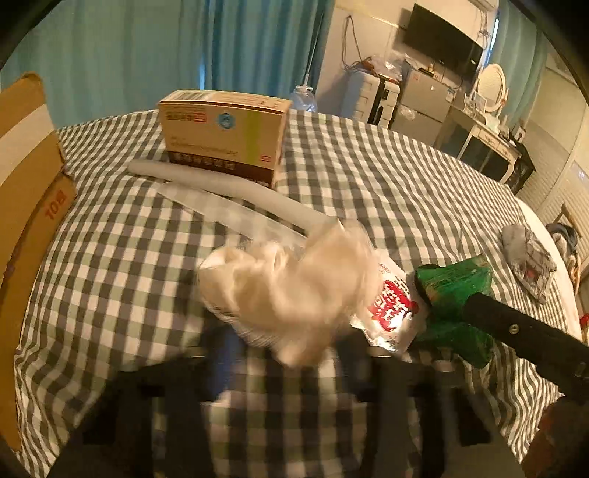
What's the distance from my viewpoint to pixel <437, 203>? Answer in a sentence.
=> The distance between the lens and pixel <437, 203> is 20.9 centimetres.
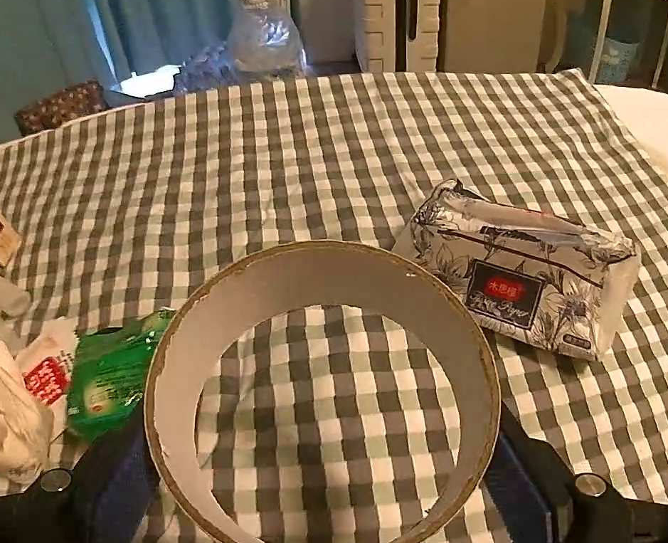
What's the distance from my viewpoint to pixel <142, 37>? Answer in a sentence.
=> The distance between the lens and pixel <142, 37> is 155.7 centimetres.
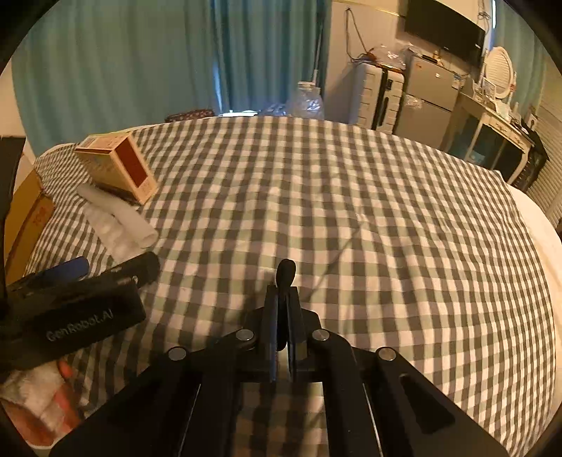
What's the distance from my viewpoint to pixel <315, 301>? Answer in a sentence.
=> The distance between the lens and pixel <315, 301> is 12.0 centimetres.
